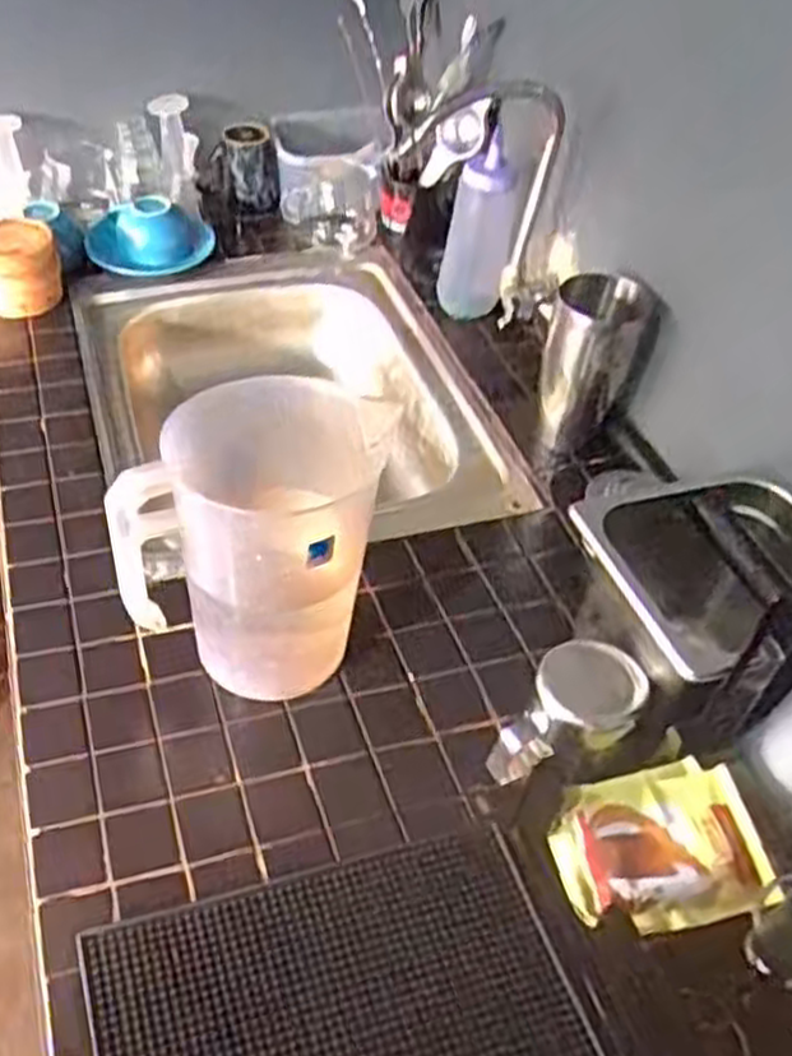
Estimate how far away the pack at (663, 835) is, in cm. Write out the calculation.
Endpoints: (559, 879), (756, 828)
Physical size ~ 12.7 cm
Size in the image = sqrt((756 - 559)**2 + (879 - 828)**2) = 203 px
Focal length ~ 950 px
Depth = focal length * physical size / size in the image = 950 * 12.7 / 203 = 59.4 cm
